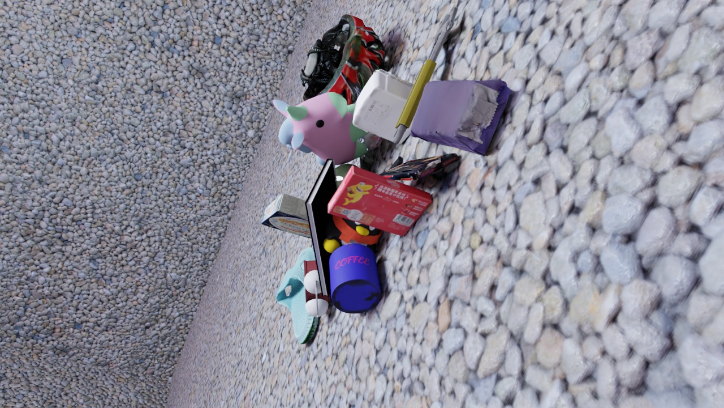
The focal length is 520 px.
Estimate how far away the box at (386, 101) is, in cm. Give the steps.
Edges: (391, 73), (368, 132)
True size ≈ 11.6 cm
Size in the image = √((391 - 368)² + (132 - 73)²) = 63 px
Distance = focal length · true size / size in the image = 520 · 11.6 / 63 = 95.7 cm
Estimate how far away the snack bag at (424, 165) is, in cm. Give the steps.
Edges: (383, 171), (457, 166)
True size ≈ 11.2 cm
Size in the image = √((457 - 383)² + (171 - 166)²) = 74 px
Distance = focal length · true size / size in the image = 520 · 11.2 / 74 = 78.7 cm
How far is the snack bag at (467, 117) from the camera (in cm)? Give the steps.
Edges: (413, 117), (501, 117)
True size ≈ 12.5 cm
Size in the image = 501 - 413 = 88 px
Distance = focal length · true size / size in the image = 520 · 12.5 / 88 = 73.9 cm
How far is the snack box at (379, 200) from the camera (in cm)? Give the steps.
Edges: (337, 188), (419, 217)
True size ≈ 13.2 cm
Size in the image = √((419 - 337)² + (217 - 188)²) = 87 px
Distance = focal length · true size / size in the image = 520 · 13.2 / 87 = 78.9 cm
